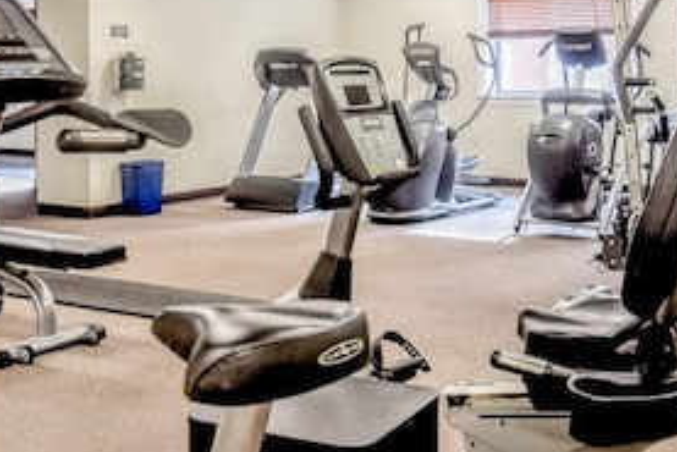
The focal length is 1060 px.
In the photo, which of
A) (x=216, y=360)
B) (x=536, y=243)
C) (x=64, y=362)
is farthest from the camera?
(x=536, y=243)

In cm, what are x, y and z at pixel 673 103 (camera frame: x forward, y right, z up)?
(1031, 331, 121)

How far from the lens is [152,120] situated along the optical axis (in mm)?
1705

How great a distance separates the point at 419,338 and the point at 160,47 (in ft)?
17.8

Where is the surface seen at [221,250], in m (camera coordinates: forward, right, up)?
(7.06, -0.78, -0.15)

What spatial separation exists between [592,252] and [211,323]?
587cm

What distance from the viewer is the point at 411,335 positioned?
4.76 metres

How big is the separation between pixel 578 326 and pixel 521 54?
8.78 meters

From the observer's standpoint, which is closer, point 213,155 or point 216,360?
point 216,360

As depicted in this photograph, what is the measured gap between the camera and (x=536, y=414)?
2.32 metres

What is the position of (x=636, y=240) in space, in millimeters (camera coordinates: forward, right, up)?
(2006, 567, -26)

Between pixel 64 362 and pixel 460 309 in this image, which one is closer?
pixel 64 362

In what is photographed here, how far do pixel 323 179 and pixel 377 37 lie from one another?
343 inches

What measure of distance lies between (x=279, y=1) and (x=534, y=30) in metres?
2.61

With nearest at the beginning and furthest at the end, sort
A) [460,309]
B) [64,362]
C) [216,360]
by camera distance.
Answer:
1. [216,360]
2. [64,362]
3. [460,309]

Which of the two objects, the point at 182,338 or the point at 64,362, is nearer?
the point at 182,338

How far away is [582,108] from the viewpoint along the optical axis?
9979 millimetres

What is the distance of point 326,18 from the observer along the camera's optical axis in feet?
37.4

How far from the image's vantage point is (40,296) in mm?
4563

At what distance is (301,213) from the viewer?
8.86 m

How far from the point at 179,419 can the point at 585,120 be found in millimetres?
4702

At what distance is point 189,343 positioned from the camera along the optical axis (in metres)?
1.24

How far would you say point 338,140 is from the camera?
2.83 meters
